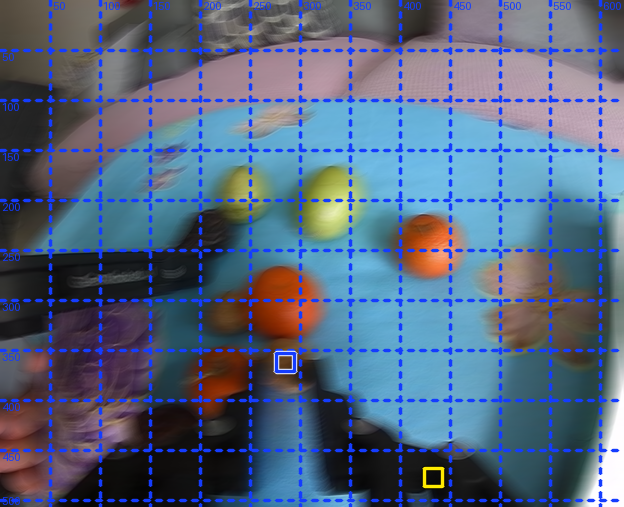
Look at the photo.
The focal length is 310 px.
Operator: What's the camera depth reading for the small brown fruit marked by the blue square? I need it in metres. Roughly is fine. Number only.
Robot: 0.12
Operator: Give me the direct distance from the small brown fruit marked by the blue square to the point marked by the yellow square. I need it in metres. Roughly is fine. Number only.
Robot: 0.08
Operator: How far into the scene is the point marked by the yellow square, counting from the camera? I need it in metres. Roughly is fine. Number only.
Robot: 0.06
